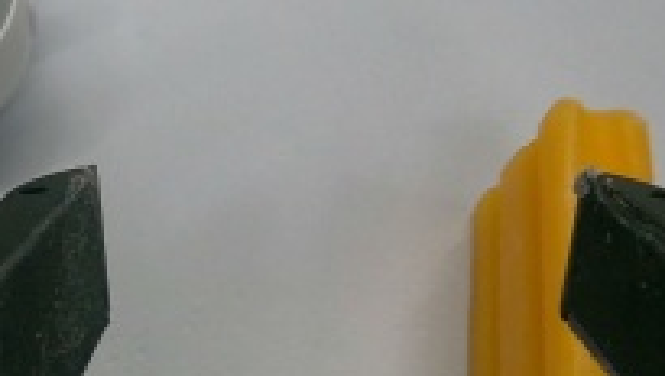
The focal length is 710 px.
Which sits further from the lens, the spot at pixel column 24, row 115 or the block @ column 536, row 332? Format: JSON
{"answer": "spot at pixel column 24, row 115"}
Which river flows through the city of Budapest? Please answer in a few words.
The Danube River
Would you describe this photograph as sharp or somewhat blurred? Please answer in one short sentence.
The photograph is somewhat blurred.
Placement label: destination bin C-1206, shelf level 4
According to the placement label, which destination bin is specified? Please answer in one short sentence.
The specified destination bin is C-1206.
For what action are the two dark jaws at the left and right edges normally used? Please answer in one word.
Gripping
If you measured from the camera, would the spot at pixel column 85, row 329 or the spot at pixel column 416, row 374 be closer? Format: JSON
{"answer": "spot at pixel column 85, row 329"}
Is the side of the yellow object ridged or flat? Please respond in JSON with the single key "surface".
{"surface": "ridged"}
